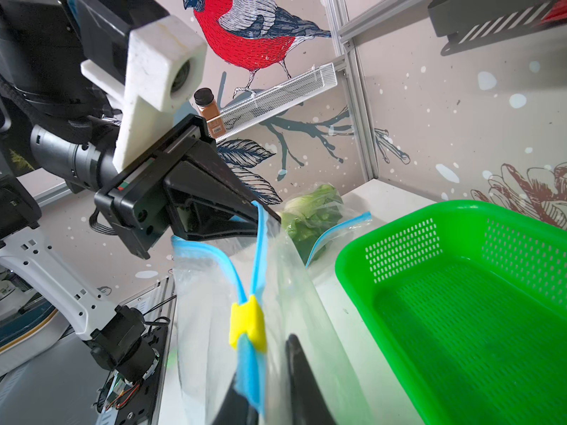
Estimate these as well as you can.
* **the surface at (58, 158) range from camera:** 0.188 m
* **real distance the surface at (58, 158) to the surface at (521, 176):** 0.687 m
* **the surface at (382, 121) vs the yellow slider at (246, 323) nearer:** The yellow slider at (246, 323)
* **farther target (the surface at (301, 405), the surface at (521, 80)):** The surface at (521, 80)
* **the surface at (436, 61) camera range:** 0.519 m
